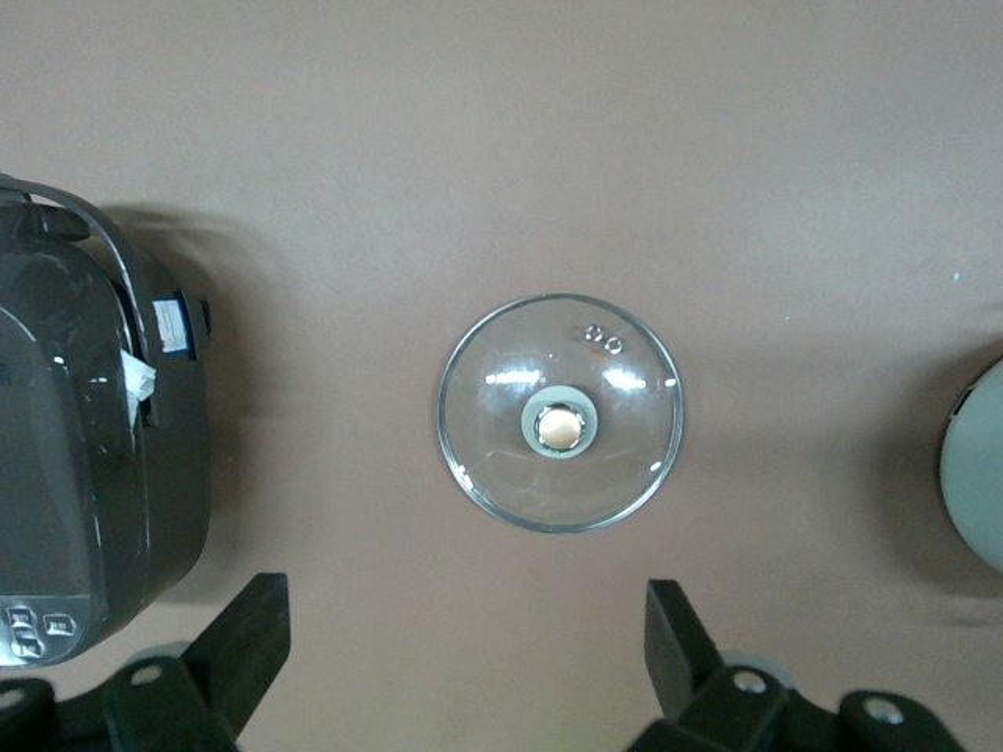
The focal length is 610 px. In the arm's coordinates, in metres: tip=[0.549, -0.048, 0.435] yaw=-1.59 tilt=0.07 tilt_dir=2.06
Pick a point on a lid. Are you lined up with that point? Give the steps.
Lid: at (502, 370)
Where the gripper would land: (524, 390)
Offset right in the image ≈ -0.020 m
Offset up in the image ≈ 0.021 m
Image right, in the arm's axes = (cos(yaw), sin(yaw)) = (cos(-1.59), sin(-1.59)) = (-0.019, -1.000)
Image up, in the arm's axes = (-sin(yaw), cos(yaw)) = (1.000, -0.019)
Move = offset right × image right + offset up × image up = -0.020 × (-0.019, -1.000) + 0.021 × (1.000, -0.019) = (0.021, 0.020) m
Goal = tip + move = (0.549, -0.048) + (0.021, 0.020) = (0.570, -0.028) m
Length of the move = √(0.021² + 0.020²) = 0.029 m
Lined up (within 0.02 m)? 0.029 ≥ 0.02, so no
